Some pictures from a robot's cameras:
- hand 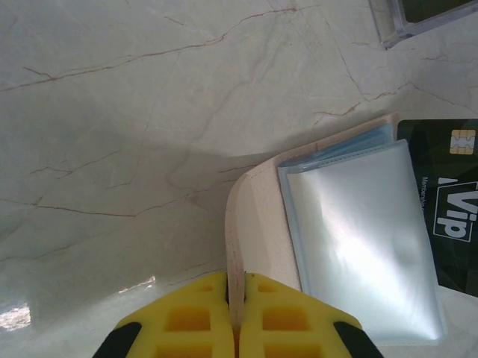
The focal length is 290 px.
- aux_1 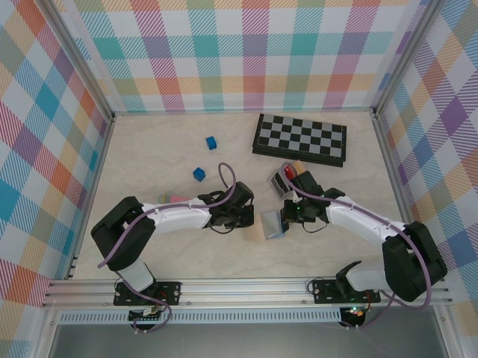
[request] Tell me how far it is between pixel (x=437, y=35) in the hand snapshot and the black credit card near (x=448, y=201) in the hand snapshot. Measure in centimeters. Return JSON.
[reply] {"result_cm": 9.7}
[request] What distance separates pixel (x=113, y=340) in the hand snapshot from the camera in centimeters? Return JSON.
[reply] {"result_cm": 5.5}
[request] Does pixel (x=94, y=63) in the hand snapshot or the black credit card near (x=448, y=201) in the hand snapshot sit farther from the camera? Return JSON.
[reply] {"result": "black credit card near (x=448, y=201) in the hand snapshot"}
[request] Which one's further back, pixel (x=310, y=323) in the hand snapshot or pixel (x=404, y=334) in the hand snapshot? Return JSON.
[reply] {"result": "pixel (x=404, y=334) in the hand snapshot"}
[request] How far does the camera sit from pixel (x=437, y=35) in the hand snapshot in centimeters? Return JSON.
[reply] {"result_cm": 16.5}
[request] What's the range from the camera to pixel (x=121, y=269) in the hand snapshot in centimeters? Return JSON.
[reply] {"result_cm": 10.6}
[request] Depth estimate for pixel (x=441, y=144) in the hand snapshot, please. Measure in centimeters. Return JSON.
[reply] {"result_cm": 13.4}
